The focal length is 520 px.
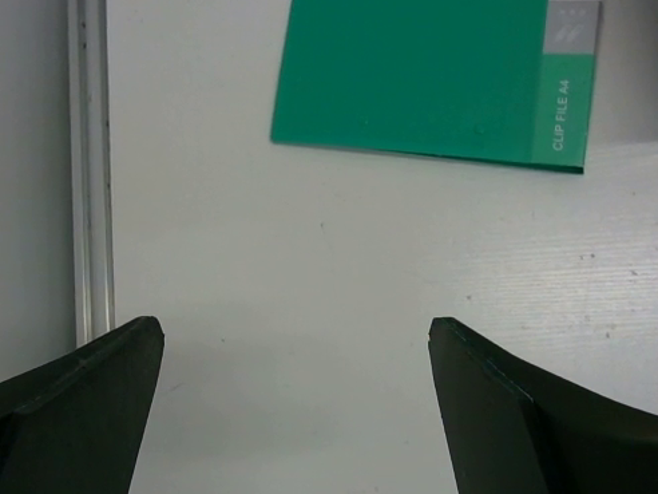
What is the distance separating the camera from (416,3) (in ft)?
1.369

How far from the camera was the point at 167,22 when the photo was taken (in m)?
0.449

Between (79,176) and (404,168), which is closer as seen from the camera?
(404,168)

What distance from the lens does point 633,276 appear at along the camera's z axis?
1.247 ft

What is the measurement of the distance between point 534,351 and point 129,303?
0.317m

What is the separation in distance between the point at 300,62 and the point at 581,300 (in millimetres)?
283

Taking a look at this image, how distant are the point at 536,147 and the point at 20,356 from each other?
46.0 cm

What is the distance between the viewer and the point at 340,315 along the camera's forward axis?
0.400 m

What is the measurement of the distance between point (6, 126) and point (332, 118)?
29.5 centimetres

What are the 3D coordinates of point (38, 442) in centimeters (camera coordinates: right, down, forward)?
(-4.7, 3.2, 8.2)

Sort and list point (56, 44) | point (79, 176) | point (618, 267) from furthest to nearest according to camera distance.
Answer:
1. point (56, 44)
2. point (79, 176)
3. point (618, 267)

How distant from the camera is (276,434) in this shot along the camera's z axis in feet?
1.294

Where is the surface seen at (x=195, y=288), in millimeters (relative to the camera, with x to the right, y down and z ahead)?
(-107, 33, 416)

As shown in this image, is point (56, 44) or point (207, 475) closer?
point (207, 475)

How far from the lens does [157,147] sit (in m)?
0.435

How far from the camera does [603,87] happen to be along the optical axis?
1.311ft

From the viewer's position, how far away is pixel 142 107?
0.441 metres

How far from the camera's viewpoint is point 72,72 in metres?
0.483

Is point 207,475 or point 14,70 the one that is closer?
point 207,475

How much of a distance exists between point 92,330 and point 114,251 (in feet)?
0.238

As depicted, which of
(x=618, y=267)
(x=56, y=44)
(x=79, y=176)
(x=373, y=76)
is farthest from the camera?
(x=56, y=44)

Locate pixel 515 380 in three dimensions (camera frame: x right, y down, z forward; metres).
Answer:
(0.034, 0.024, 0.094)

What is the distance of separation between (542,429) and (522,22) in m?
0.396
